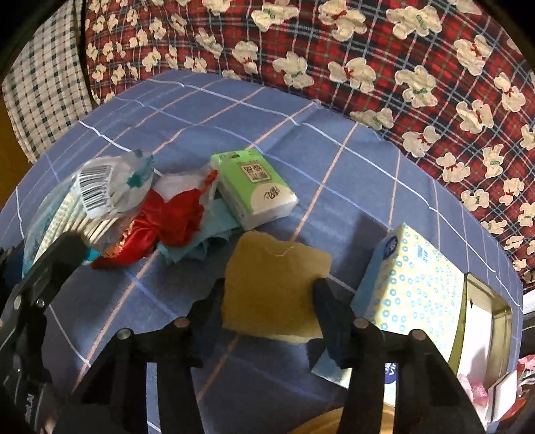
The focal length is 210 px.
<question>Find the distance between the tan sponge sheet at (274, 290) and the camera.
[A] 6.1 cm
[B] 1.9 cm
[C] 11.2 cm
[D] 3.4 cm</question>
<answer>C</answer>
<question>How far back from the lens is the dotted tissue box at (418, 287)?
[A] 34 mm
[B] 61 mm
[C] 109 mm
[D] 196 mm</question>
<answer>C</answer>
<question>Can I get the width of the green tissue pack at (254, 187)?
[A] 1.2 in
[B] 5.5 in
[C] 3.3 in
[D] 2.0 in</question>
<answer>D</answer>
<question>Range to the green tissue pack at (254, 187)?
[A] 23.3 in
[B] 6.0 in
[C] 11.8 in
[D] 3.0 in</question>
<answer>B</answer>
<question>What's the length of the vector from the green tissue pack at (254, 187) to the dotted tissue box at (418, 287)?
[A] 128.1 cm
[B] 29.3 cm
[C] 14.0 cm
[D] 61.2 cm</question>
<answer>C</answer>
